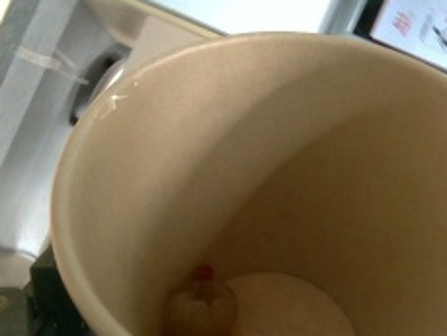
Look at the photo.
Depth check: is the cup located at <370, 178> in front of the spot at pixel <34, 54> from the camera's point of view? Yes
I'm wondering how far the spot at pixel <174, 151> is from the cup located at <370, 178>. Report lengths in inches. 2.2 in
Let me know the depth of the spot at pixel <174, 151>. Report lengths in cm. 11.0 cm
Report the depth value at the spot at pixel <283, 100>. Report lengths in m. 0.115 m
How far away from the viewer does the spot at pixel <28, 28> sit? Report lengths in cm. 142.3 cm
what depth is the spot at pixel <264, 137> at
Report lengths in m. 0.126 m
